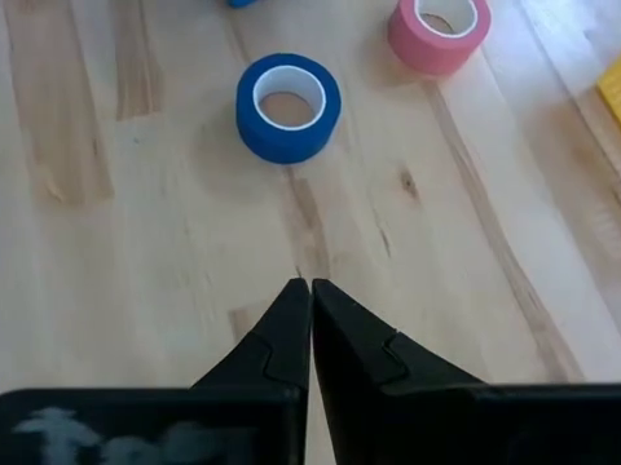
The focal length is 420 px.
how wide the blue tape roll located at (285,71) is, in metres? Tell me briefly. I'd put it at 0.06 m.
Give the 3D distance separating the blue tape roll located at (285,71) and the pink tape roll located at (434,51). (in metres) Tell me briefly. It's about 0.10 m.
